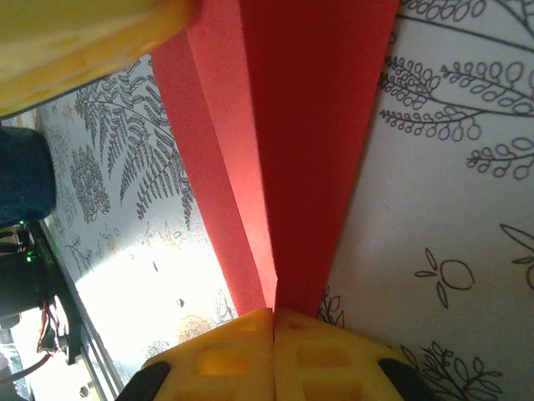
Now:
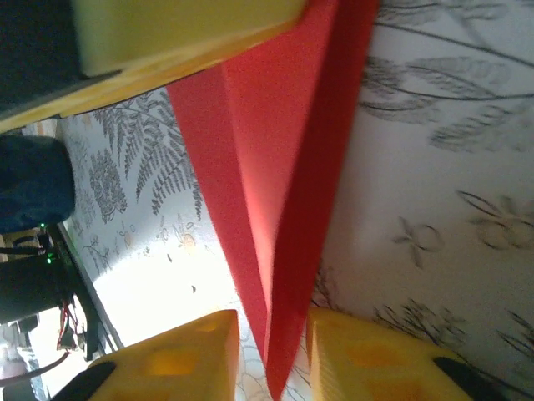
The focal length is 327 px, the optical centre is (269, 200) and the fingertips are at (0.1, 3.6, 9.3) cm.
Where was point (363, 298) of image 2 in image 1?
[374, 333]
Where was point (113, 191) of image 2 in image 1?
[96, 191]
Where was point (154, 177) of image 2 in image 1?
[139, 179]
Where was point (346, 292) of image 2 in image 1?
[354, 323]
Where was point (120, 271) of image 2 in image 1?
[104, 275]
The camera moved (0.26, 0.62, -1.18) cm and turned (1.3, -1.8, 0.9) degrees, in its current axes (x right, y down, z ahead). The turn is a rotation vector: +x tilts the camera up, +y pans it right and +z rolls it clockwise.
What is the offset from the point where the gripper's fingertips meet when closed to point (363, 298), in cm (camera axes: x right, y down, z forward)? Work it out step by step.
In image 1: (374, 333)
Lens distortion: small
Corrected for the turn = (374, 333) rotated by (-1.3, 1.8, -0.9) degrees = (389, 341)
Parallax in y = 341 - 298 = 43 px
Pixels from centre = 341 - 200 = 141 px
Depth = (focal length · move down - pixels from centre · move ahead) / parallax = (327 · 0.62 - 141 · (-1.18)) / 43 = (202.74 - (-166.38)) / 43 = 369.12 / 43 = 8.6 cm
Right of the camera = (x - centre x) · depth / focal length = (363 - 269) · 8.6 / 327 = 2.5 cm
Down from the camera = (y - centre y) · depth / focal length = (298 - 200) · 8.6 / 327 = 2.6 cm
Offset = (right, down, depth) - fingertips = (2.5, 2.6, 8.6) - (0.1, 3.6, 9.3) = (2.4, -1.0, -0.7) cm
Between the fingers? maybe
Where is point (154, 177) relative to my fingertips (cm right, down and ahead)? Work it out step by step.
In image 1: (139, 179)
Lens distortion: small
Corrected for the turn = (139, 179) rotated by (-1.3, 1.8, -0.9) degrees = (151, 189)
Parallax in y = 189 - 177 = 12 px
Pixels from centre = 189 - 200 = -11 px
Depth = (focal length · move down - pixels from centre · move ahead) / parallax = (327 · 0.62 - (-11) · (-1.18)) / 12 = (202.74 - 12.98) / 12 = 189.76 / 12 = 15.8 cm
Right of the camera = (x - centre x) · depth / focal length = (154 - 269) · 15.8 / 327 = -5.6 cm
Down from the camera = (y - centre y) · depth / focal length = (177 - 200) · 15.8 / 327 = -1.1 cm
Offset = (right, down, depth) - fingertips = (-5.6, -1.1, 15.8) - (0.1, 3.6, 9.3) = (-5.7, -4.7, 6.5) cm
Between the fingers? no
